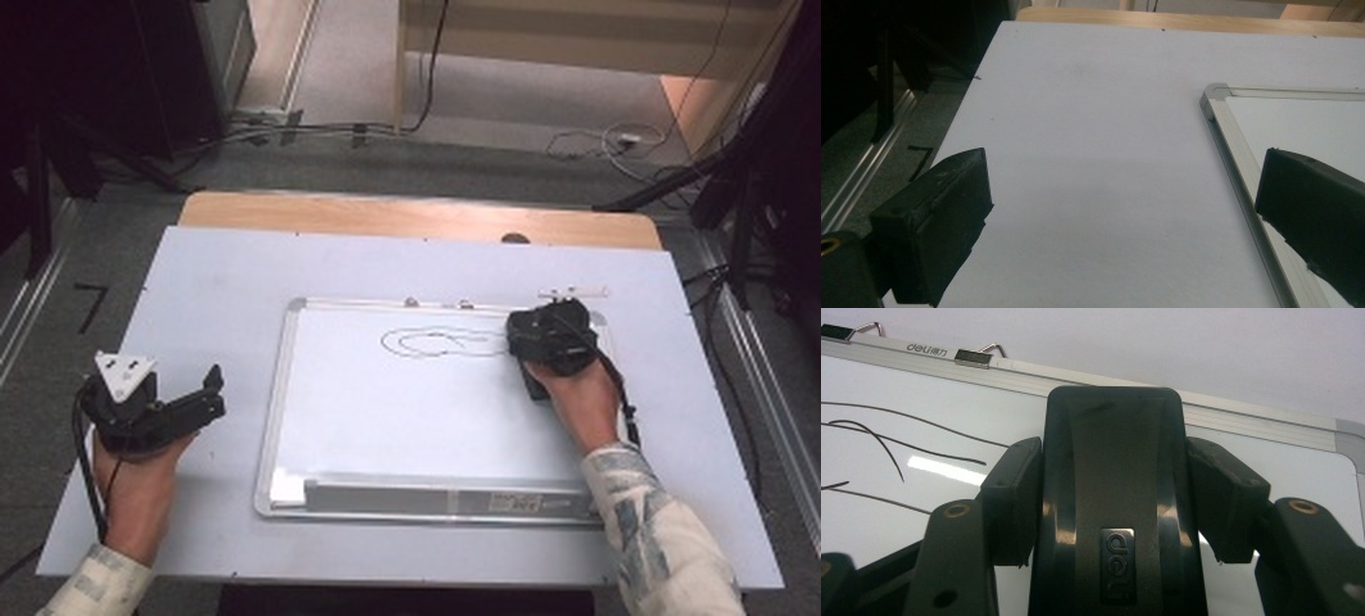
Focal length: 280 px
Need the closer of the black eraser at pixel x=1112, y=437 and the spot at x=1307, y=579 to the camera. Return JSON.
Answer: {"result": "spot at x=1307, y=579"}
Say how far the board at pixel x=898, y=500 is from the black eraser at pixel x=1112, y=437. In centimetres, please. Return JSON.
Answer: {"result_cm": 9.8}
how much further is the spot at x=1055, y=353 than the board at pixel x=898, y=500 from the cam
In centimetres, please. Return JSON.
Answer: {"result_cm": 3.9}
